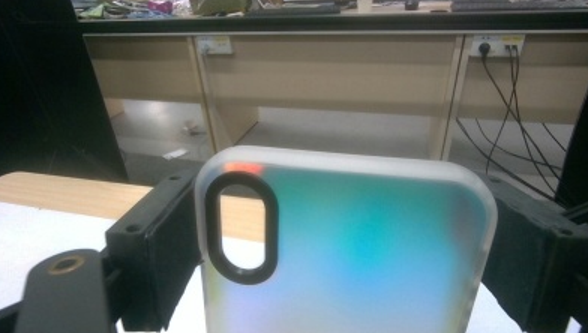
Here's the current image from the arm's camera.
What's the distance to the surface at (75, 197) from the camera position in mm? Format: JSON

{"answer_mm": 488}

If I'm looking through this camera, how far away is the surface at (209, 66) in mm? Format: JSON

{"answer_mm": 1611}

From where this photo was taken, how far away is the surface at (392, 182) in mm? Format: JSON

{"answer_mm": 72}

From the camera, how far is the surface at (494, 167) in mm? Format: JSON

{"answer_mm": 1649}

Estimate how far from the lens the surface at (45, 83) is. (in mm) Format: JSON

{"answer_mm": 1248}

